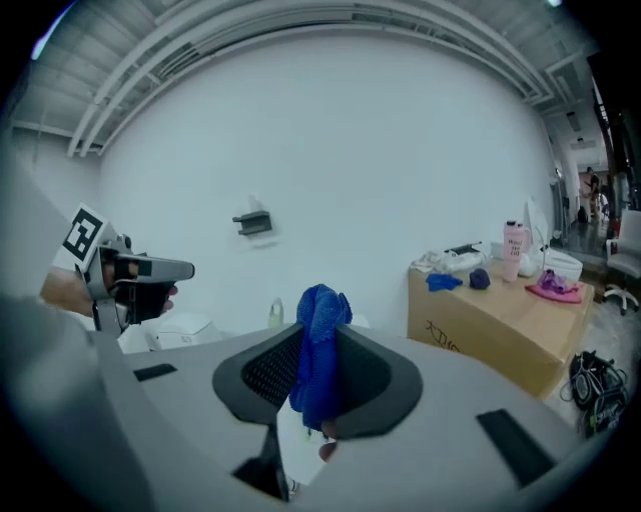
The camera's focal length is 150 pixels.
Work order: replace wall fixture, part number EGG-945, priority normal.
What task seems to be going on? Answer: Handling a cloth, probably for cleaning
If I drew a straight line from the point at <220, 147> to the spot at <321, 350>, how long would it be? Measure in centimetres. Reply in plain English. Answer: The direct distance between the point at <220, 147> and the spot at <321, 350> works out to 106.0 cm.
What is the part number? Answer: EGG-945
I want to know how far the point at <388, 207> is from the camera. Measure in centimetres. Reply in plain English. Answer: The distance between the lens and the point at <388, 207> is 74.3 cm.
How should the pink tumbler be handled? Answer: Keep it upright and grip it firmly
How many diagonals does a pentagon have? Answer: A pentagon has five diagonals.
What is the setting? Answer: It is an indoor space with a white wall and exposed ceiling pipes.
